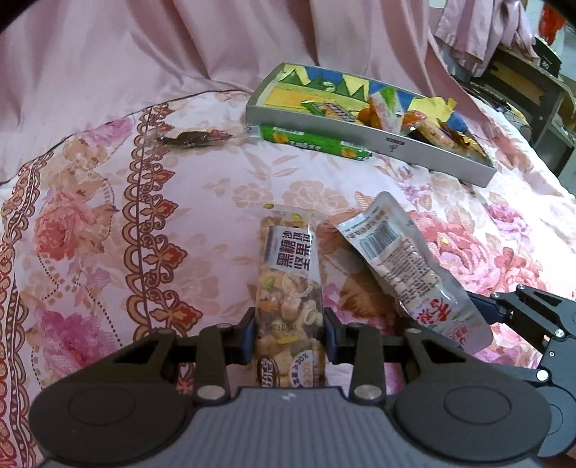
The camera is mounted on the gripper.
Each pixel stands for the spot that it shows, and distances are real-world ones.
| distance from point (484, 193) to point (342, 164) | 10 inches |
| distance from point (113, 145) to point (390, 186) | 13 inches |
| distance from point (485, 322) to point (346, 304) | 4 inches |
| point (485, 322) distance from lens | 6 inches |
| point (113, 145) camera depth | 10 inches |
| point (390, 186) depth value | 11 inches |
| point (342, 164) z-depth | 11 inches |
